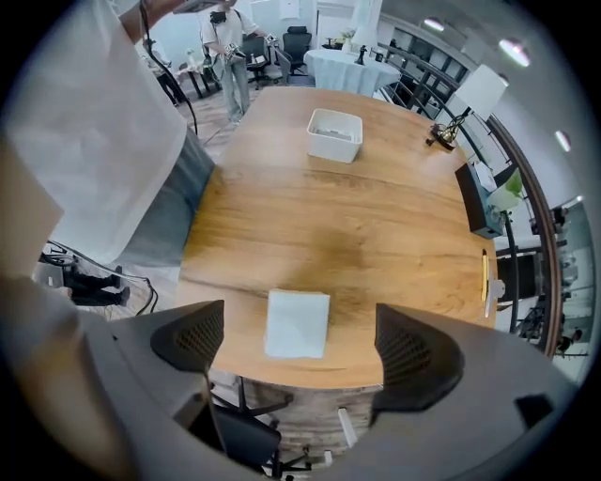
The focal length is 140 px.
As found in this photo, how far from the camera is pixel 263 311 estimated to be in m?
0.249

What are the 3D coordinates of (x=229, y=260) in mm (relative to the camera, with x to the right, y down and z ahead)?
(-141, 48, 276)

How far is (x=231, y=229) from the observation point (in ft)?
0.964

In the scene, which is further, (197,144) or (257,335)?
(197,144)

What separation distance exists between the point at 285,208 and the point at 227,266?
173 mm

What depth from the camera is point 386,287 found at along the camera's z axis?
0.255 metres

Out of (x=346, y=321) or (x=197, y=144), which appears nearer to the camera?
(x=346, y=321)

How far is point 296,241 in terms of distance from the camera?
28.5cm

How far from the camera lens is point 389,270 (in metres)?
0.265

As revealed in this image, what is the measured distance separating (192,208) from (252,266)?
22.6 centimetres

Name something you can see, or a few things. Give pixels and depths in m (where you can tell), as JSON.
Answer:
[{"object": "white rectangular container", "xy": [335, 135]}, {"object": "wooden table", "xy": [375, 225], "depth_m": 0.291}]

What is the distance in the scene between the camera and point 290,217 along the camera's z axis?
0.981ft

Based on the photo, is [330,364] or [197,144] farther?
[197,144]

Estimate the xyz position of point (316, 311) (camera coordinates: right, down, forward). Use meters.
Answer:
(0.027, 0.107, 0.190)

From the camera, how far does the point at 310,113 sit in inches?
15.85

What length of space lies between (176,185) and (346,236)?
1.262 feet

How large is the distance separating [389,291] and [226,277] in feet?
1.097

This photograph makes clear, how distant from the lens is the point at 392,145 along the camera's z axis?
36.2cm
